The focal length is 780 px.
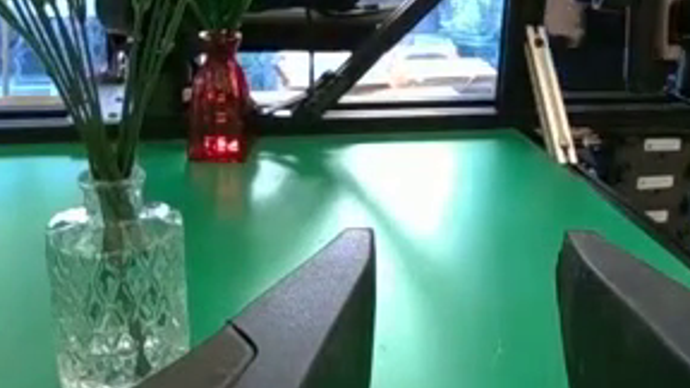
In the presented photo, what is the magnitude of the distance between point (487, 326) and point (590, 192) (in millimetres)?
240

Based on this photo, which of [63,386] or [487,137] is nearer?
[63,386]

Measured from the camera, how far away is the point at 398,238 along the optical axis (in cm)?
56.3

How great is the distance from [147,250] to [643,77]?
705 millimetres

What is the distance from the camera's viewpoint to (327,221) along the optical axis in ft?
1.930

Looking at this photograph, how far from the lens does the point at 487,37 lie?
2.792 feet

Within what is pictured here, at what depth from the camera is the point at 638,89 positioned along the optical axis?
88.3 cm

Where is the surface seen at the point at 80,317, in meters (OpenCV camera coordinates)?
(-0.115, 0.053, 0.354)

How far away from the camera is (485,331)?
0.449m

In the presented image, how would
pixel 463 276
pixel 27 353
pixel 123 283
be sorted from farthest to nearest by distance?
pixel 463 276 → pixel 27 353 → pixel 123 283

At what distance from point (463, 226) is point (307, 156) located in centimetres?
19.0

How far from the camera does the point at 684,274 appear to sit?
1.679 ft

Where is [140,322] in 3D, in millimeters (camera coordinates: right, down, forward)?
(-89, 55, 354)

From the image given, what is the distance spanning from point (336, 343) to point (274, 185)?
22.86 inches

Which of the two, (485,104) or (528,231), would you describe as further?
(485,104)

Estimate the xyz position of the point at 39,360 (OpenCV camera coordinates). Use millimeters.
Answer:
(-155, 84, 416)

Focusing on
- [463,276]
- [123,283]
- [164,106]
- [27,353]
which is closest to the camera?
[123,283]

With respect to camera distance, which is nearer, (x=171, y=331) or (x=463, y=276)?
(x=171, y=331)

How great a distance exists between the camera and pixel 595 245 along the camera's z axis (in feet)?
0.303

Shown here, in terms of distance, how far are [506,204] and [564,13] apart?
1.110 feet

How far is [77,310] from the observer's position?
352 mm

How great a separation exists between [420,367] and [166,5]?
0.742 feet

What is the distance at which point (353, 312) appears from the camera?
8.2 cm
